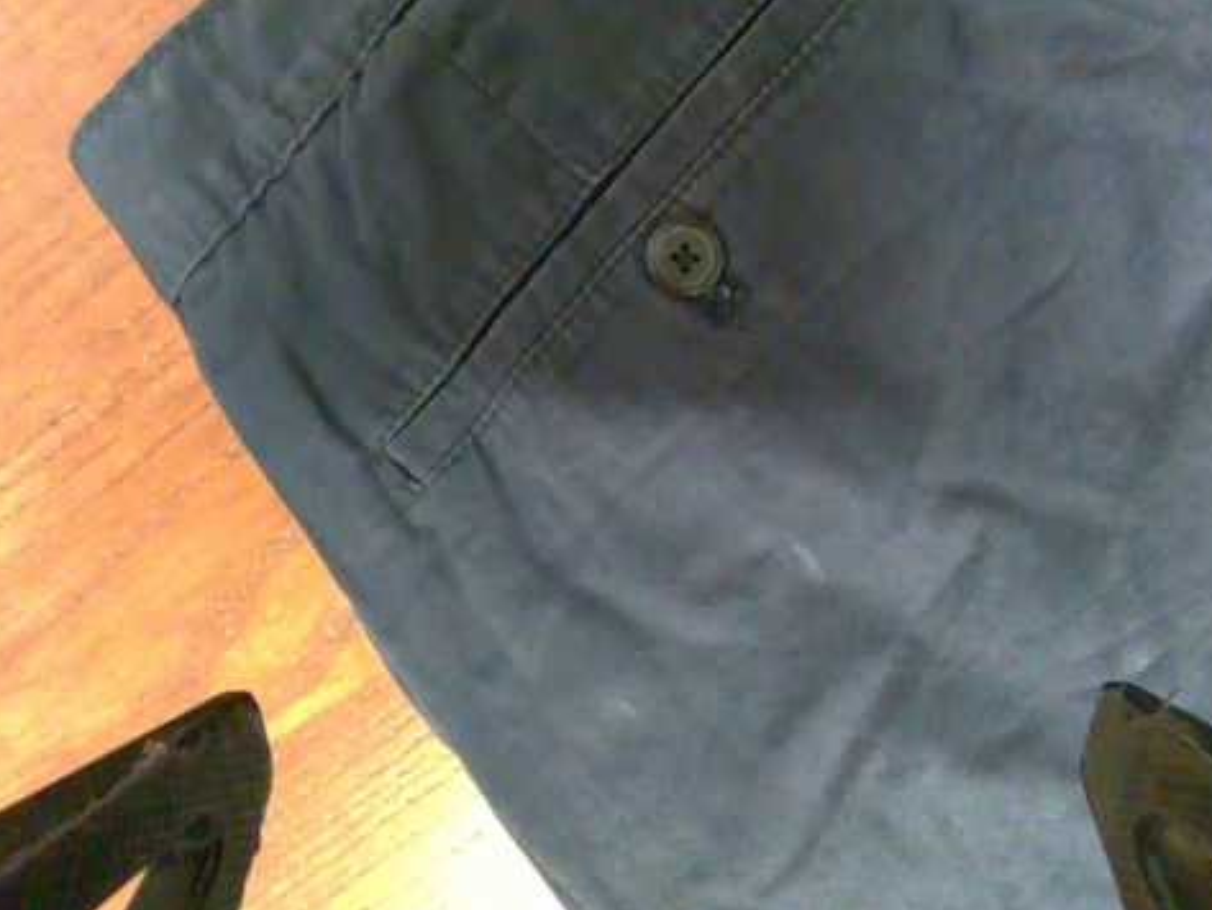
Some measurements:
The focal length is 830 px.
Tell me the distance from the viewpoint to the button seen at <685, 247>. Report lengths in centimeters. Answer: That's 16 centimeters.
Range to the navy garment seen at <764, 549>, in centimeters? Answer: About 17 centimeters.
